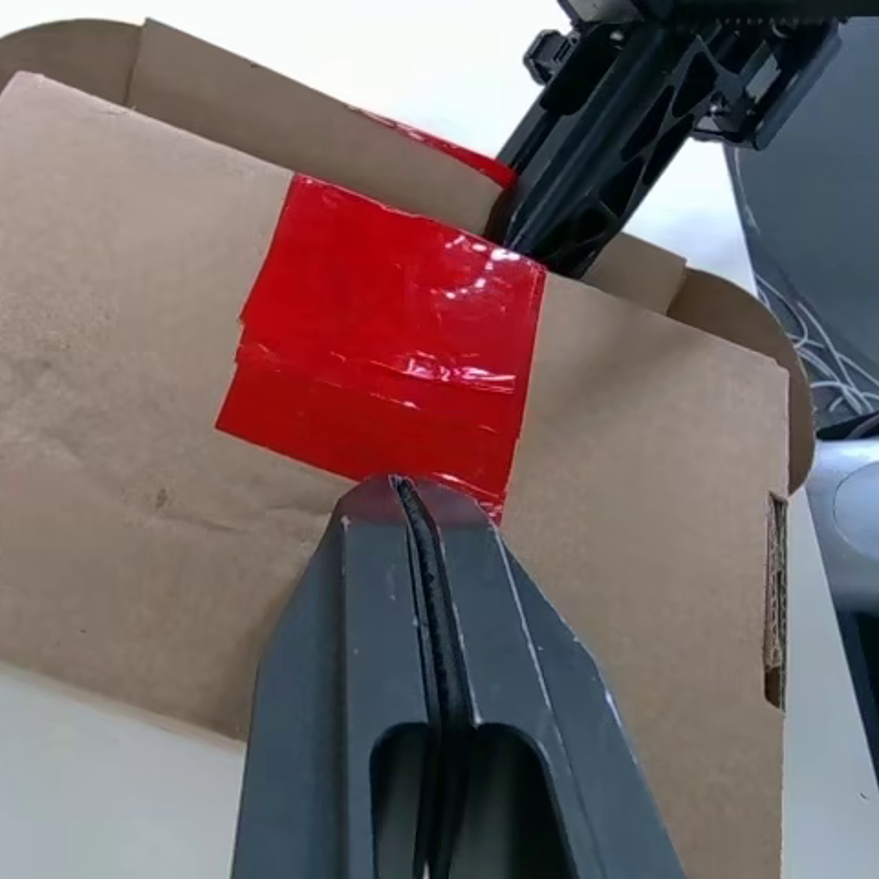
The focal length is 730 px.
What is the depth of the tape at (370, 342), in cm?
11.9
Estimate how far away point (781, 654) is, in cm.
10.7
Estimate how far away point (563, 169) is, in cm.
13.9
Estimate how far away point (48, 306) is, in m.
0.11
